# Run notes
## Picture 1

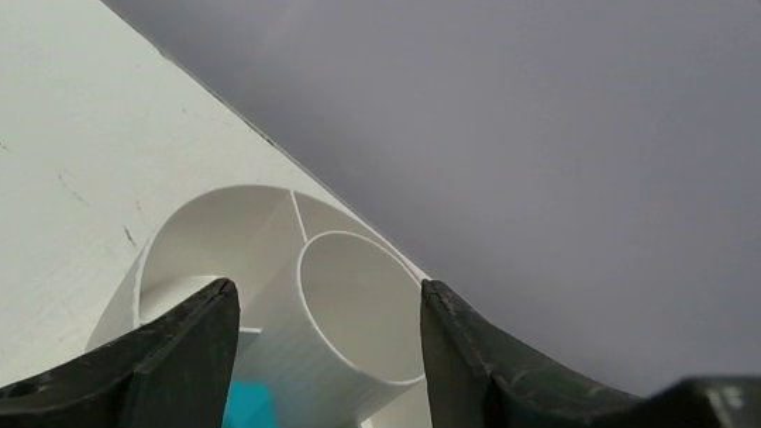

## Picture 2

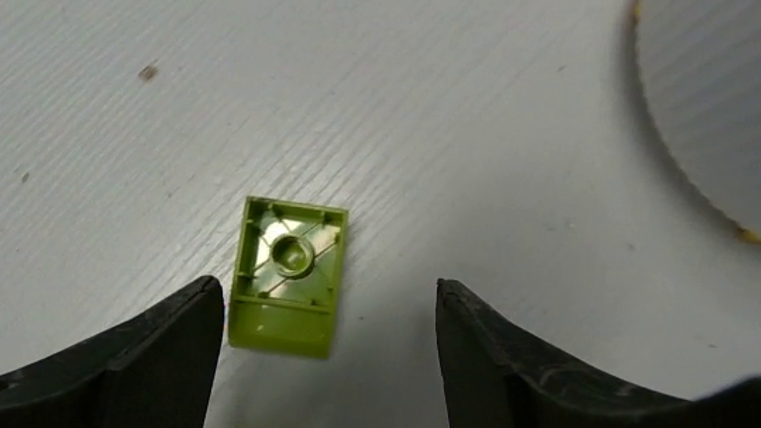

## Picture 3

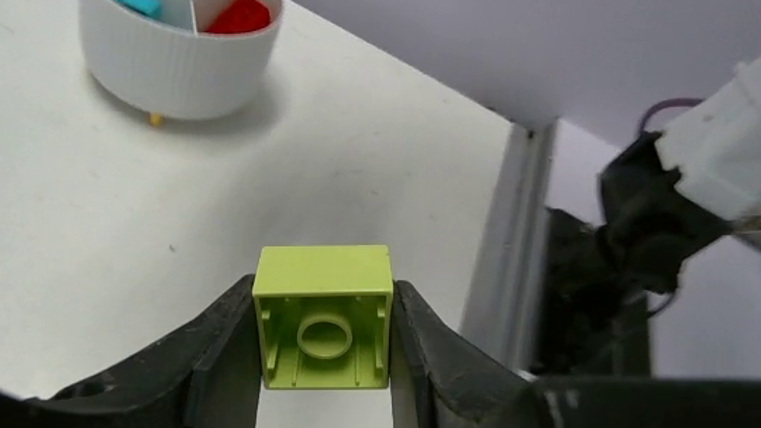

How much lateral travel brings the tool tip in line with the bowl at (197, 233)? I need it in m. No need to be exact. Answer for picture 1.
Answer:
Left by 0.06 metres.
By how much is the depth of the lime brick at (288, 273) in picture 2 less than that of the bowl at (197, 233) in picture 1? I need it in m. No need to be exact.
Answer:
0.07 metres.
